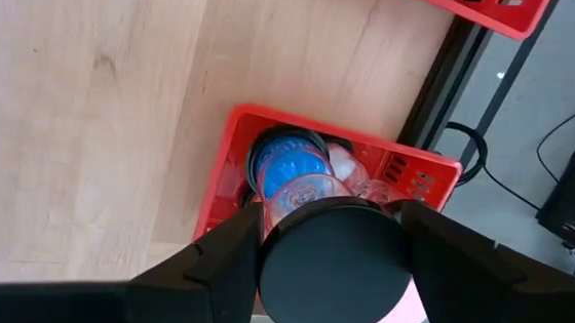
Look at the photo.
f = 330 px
Input: So how far is the spot at (318, 65) from the spot at (219, 313)?
(A) 18 cm
(B) 36 cm
(C) 72 cm
(D) 145 cm
Output: (A) 18 cm
Input: How far into the scene is the spot at (88, 277), counting from the camera?
(A) 36 cm
(B) 23 cm
Output: (B) 23 cm
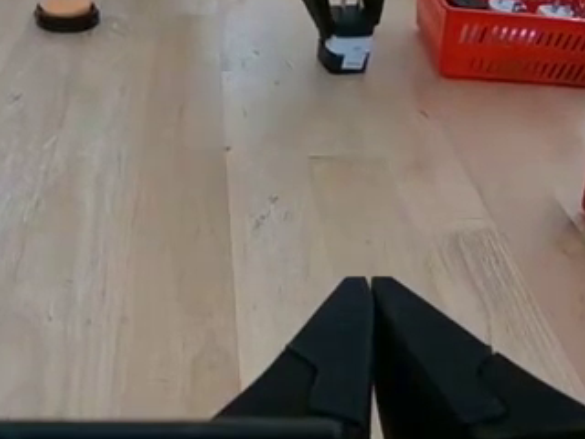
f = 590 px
Input: So how far is the spot at (196, 103) from the spot at (35, 185)?
(A) 2 cm
(B) 6 cm
(C) 12 cm
(D) 3 cm
Output: (C) 12 cm
Input: How far into the scene is the spot at (337, 64), counting from the camera?
(A) 72 cm
(B) 42 cm
Output: (B) 42 cm
